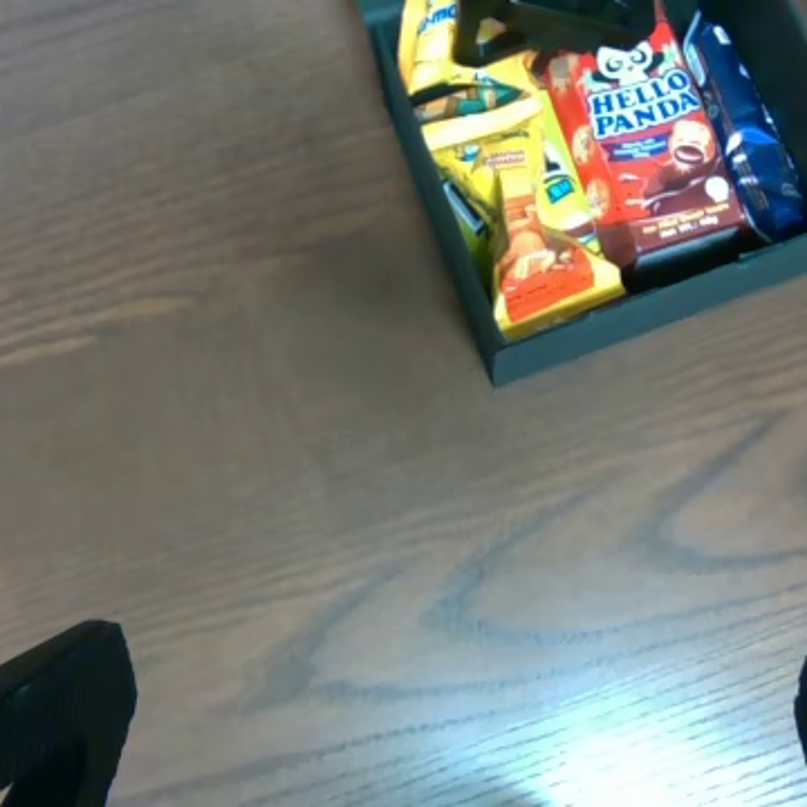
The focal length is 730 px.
Input: Would the test x < width / 2 evaluate to true for the blue Cadbury Dairy Milk bar?
Output: no
Input: If the image were flipped only top to bottom, which side of the blue Cadbury Dairy Milk bar would the yellow snack pack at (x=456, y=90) be on, left or right?
Output: left
